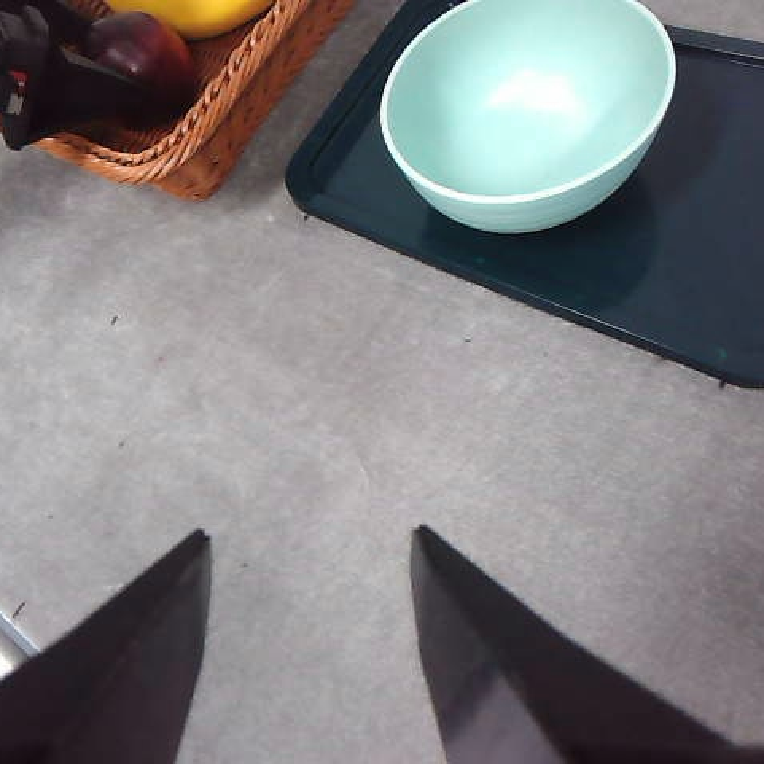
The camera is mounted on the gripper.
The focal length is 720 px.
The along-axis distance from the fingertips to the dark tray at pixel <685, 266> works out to 20.1 centimetres.
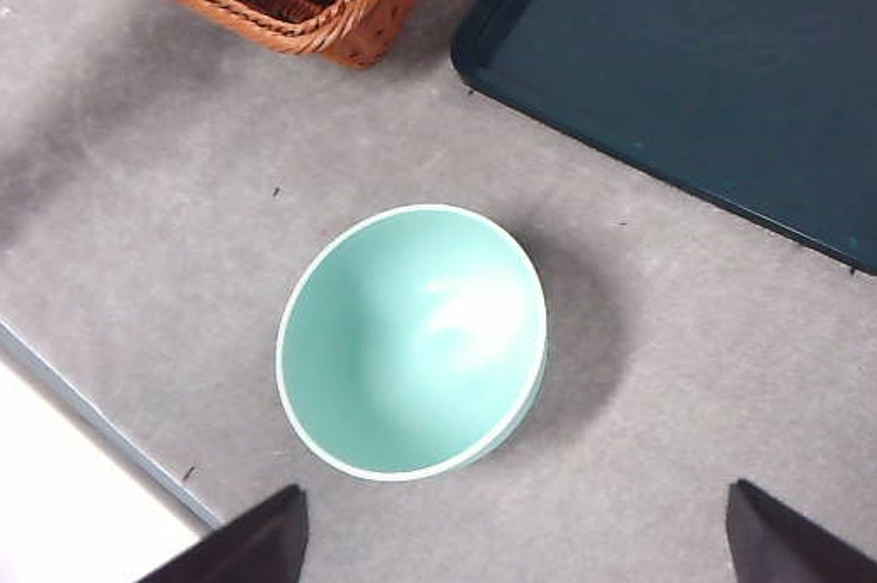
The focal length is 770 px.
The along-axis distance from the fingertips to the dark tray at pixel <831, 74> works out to 27.3 centimetres.
